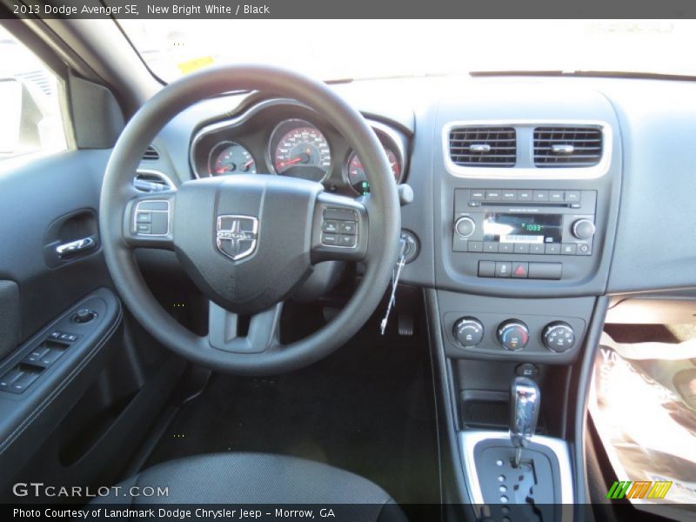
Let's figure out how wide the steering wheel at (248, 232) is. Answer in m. It's about 0.387 m across.
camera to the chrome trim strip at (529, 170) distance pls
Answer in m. The camera is 1.014 m from the chrome trim strip at (529, 170).
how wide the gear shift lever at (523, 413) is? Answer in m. Around 0.043 m across.
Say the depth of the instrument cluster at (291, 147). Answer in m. Depth: 1.104 m.
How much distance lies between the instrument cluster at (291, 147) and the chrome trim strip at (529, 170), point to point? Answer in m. 0.385 m or so.
